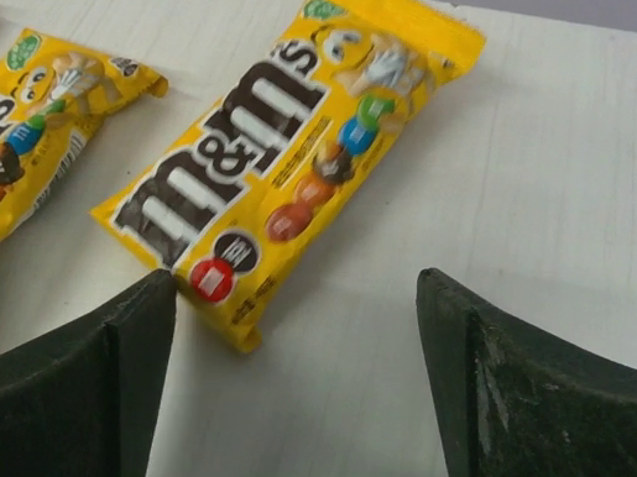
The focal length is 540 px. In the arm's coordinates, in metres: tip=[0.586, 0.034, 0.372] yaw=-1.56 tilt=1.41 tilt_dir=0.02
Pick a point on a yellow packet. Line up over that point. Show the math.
Yellow packet: pixel (220, 214)
Where the gripper would land: (296, 277)
Gap right in the picture ≈ -0.020 m
Gap up in the picture ≈ 0.014 m
Picture right, in the arm's axes = (cos(yaw), sin(yaw)) = (cos(-1.56), sin(-1.56)) = (0.011, -1.000)
Picture up, in the arm's axes = (-sin(yaw), cos(yaw)) = (1.000, 0.011)
Move = gap right × picture right + gap up × picture up = -0.020 × (0.011, -1.000) + 0.014 × (1.000, 0.011) = (0.014, 0.020) m
Goal = tip + move = (0.586, 0.034) + (0.014, 0.020) = (0.600, 0.054) m
Length of the move = √(0.014² + 0.020²) = 0.024 m
Lined up before the move (within 0.02 m)? 0.024 ≥ 0.02, so no
